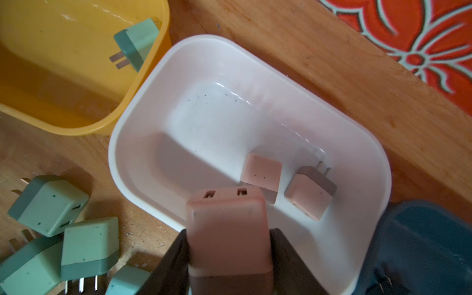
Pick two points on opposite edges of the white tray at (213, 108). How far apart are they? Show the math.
Physical span ≈ 24.5 cm
Opposite edges: (136, 94), (371, 238)
Apparent span = √((371 − 136)² + (238 − 94)²) = 276 px
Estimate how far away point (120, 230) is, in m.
0.188
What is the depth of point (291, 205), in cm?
20.9
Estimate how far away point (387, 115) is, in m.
0.247
